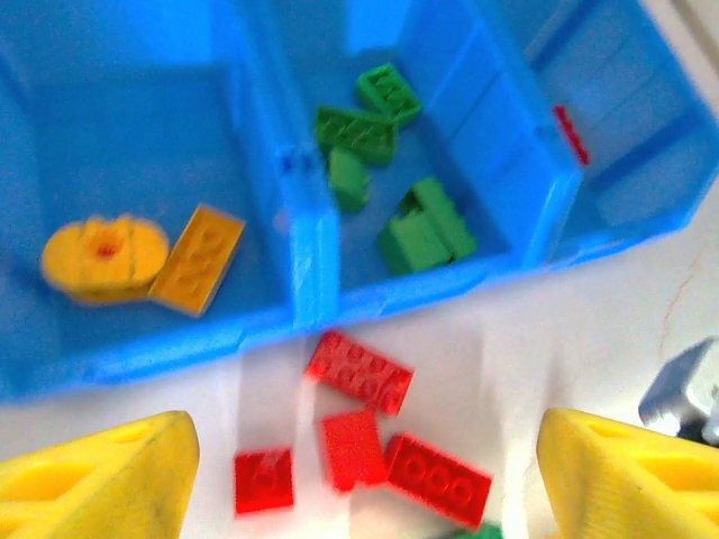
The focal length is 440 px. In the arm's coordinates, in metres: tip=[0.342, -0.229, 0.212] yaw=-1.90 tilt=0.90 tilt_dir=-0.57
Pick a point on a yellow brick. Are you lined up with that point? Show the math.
Yellow brick: pixel (199, 258)
Going straight down, the gripper lands at: (282, 451)
Offset right in the image ≈ -0.058 m
Offset up in the image ≈ 0.108 m
Image right, in the arm's axes = (cos(yaw), sin(yaw)) = (cos(-1.90), sin(-1.90)) = (-0.323, -0.946)
Image up, in the arm's axes = (-sin(yaw), cos(yaw)) = (0.946, -0.323)
Move = offset right · image right + offset up · image up = -0.058 · (-0.323, -0.946) + 0.108 · (0.946, -0.323) = (0.121, 0.020) m
New position = tip + move = (0.342, -0.229) + (0.121, 0.020) = (0.463, -0.209) m
Distance to move = √(0.121² + 0.020²) = 0.123 m
Lined up (within 0.02 m)? 0.123 ≥ 0.02, so no
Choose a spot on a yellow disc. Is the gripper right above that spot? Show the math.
Yellow disc: pixel (105, 257)
Going straight down, the gripper lands at: (282, 451)
Offset right in the image ≈ -0.107 m
Offset up in the image ≈ 0.099 m
Image right, in the arm's axes = (cos(yaw), sin(yaw)) = (cos(-1.90), sin(-1.90)) = (-0.323, -0.946)
Image up, in the arm's axes = (-sin(yaw), cos(yaw)) = (0.946, -0.323)
Move = offset right · image right + offset up · image up = -0.107 · (-0.323, -0.946) + 0.099 · (0.946, -0.323) = (0.128, 0.069) m
New position = tip + move = (0.342, -0.229) + (0.128, 0.069) = (0.470, -0.160) m
Distance to move = √(0.128² + 0.069²) = 0.145 m
Lined up (within 0.02 m)? 0.145 ≥ 0.02, so no
